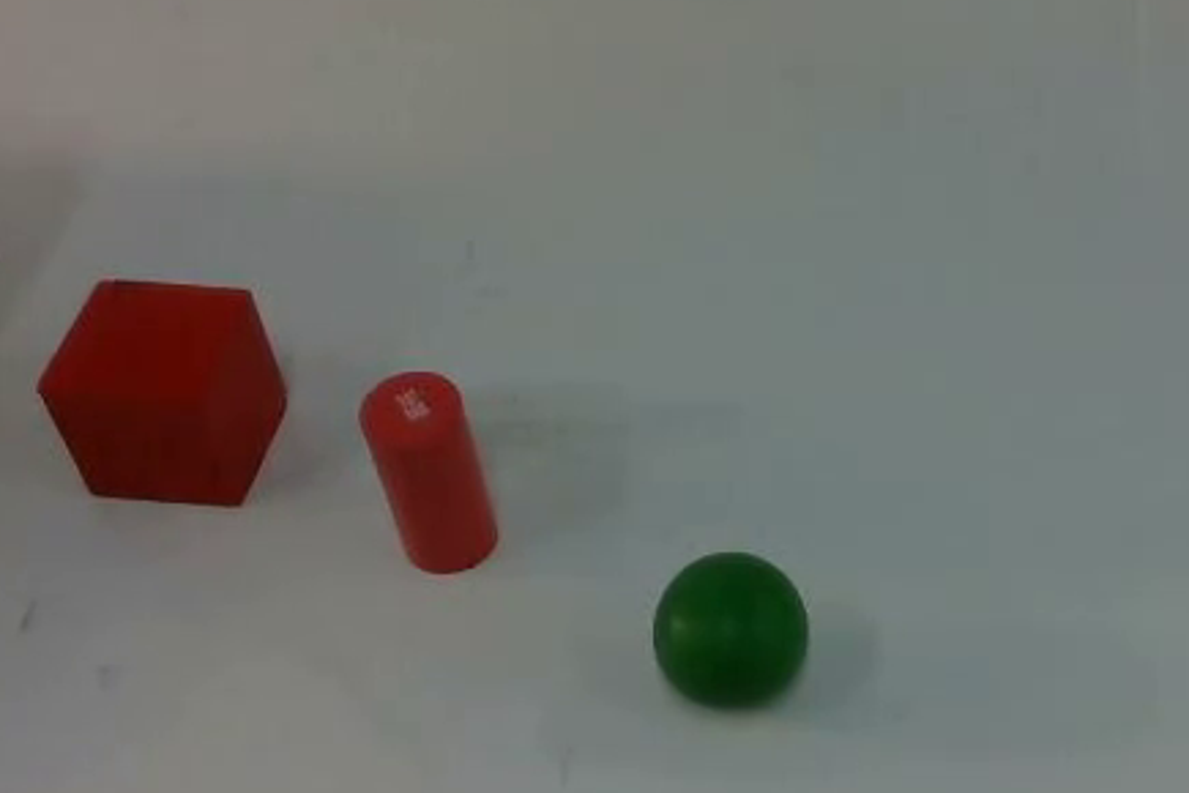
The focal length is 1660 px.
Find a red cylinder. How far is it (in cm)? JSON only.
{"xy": [411, 417], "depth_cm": 46.7}
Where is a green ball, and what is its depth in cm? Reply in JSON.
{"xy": [733, 622], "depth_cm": 44.9}
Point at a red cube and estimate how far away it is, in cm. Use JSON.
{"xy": [162, 389], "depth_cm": 49.3}
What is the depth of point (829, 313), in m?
0.58
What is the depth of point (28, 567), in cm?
51.3
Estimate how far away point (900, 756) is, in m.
0.46
